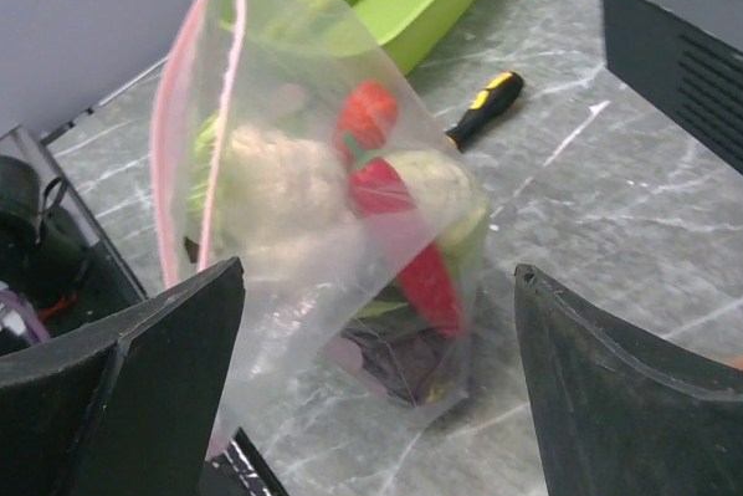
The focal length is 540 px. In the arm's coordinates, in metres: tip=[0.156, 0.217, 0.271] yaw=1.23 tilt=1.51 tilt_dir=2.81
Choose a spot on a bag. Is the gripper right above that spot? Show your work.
Bag: at (358, 264)
Where the gripper would land: (481, 467)
Gap right in the picture ≈ -0.033 m
Gap up in the picture ≈ 0.056 m
Picture right, in the arm's axes = (cos(yaw), sin(yaw)) = (cos(1.23), sin(1.23)) = (0.334, 0.942)
Picture up, in the arm's axes = (-sin(yaw), cos(yaw)) = (-0.942, 0.334)
Move = gap right · picture right + gap up · picture up = -0.033 · (0.334, 0.942) + 0.056 · (-0.942, 0.334) = (-0.064, -0.012) m
Goal = tip + move = (0.156, 0.217) + (-0.064, -0.012) = (0.092, 0.205) m
Distance to move = √((-0.064)² + (-0.012)²) = 0.065 m
Lined up (within 0.02 m)? 0.065 ≥ 0.02, so no
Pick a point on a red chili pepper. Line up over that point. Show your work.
Red chili pepper: at (380, 197)
Where the gripper would land: (481, 467)
Gap right in the picture ≈ -0.022 m
Gap up in the picture ≈ 0.093 m
Picture right, in the arm's axes = (cos(yaw), sin(yaw)) = (cos(1.23), sin(1.23)) = (0.334, 0.942)
Picture up, in the arm's axes = (-sin(yaw), cos(yaw)) = (-0.942, 0.334)
Move = gap right · picture right + gap up · picture up = -0.022 · (0.334, 0.942) + 0.093 · (-0.942, 0.334) = (-0.095, 0.010) m
Goal = tip + move = (0.156, 0.217) + (-0.095, 0.010) = (0.061, 0.227) m
Distance to move = √((-0.095)² + 0.010²) = 0.096 m
Lined up already (within 0.02 m)? 0.096 ≥ 0.02, so no
